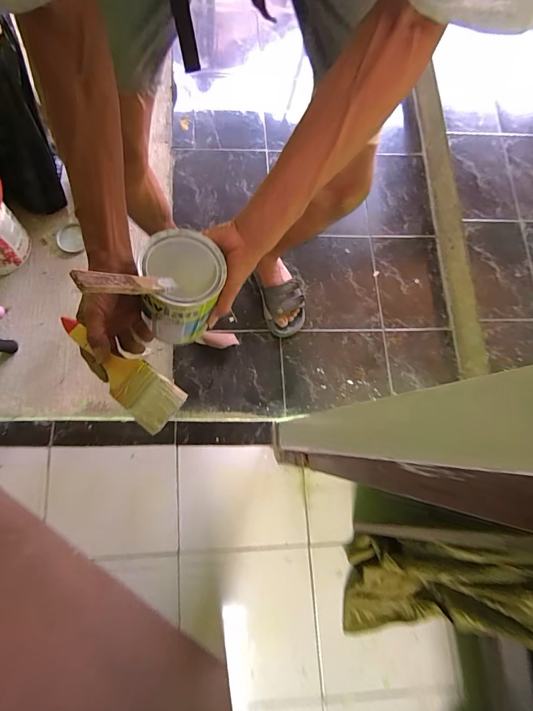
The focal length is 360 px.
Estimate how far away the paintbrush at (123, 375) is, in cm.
42.8
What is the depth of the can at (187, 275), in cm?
46.6
